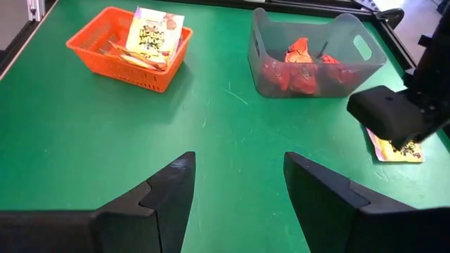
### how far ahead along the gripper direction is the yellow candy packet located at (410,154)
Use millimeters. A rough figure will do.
Looks like 207 millimetres.

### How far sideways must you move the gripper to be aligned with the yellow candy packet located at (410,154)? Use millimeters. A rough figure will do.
268 millimetres to the right, roughly.

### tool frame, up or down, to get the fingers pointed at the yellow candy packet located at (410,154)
Move the gripper down.

